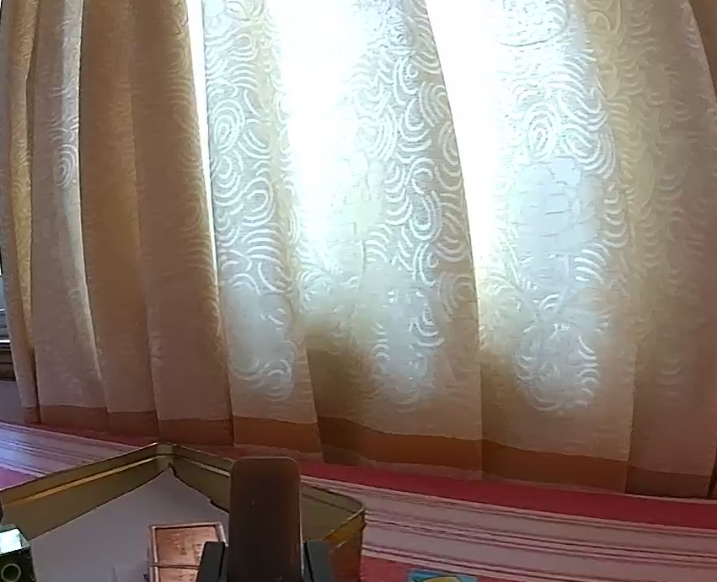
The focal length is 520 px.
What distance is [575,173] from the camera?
0.424 meters

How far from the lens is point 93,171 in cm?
50.9

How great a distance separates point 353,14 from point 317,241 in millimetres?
241

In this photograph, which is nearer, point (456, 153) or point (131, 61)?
point (456, 153)

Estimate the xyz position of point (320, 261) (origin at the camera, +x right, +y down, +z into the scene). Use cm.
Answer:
(-3.8, -3.1, 53.7)

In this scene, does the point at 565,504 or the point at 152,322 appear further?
the point at 152,322

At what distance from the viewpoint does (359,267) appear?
502 millimetres

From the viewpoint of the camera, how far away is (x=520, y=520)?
15.03 inches

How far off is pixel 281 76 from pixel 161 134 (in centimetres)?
13.7

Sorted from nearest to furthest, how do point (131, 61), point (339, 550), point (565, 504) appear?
point (339, 550)
point (565, 504)
point (131, 61)

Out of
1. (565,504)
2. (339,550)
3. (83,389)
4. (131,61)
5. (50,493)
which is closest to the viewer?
(339,550)

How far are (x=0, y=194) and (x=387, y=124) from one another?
0.488 m

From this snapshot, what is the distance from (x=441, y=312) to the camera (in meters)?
0.452

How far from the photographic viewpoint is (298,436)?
0.498 m

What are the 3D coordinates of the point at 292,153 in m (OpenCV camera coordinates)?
(-0.062, -0.143, 0.518)

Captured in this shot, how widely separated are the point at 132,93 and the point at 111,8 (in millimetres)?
133

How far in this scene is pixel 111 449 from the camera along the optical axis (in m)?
0.495

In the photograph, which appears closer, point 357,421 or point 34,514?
point 34,514

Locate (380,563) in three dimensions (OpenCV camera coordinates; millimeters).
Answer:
(20, 178, 311)

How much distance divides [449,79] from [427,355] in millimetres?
256

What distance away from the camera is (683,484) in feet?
1.404

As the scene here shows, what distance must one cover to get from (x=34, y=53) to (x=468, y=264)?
1.938 ft

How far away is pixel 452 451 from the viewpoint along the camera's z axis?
0.469 meters
